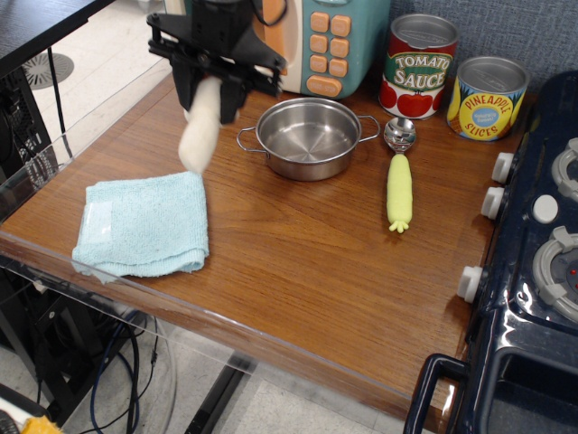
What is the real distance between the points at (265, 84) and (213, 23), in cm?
5.6
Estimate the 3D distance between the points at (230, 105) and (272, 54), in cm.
4.9
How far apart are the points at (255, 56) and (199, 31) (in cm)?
4.1
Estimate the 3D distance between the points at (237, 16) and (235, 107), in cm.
6.9
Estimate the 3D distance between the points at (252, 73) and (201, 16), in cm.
5.6
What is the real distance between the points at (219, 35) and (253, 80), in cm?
4.1
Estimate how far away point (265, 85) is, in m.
0.389
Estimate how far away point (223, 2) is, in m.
0.331
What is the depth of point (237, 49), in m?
0.377
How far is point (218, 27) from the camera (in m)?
0.355
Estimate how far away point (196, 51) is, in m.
0.395
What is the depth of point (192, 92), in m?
0.419
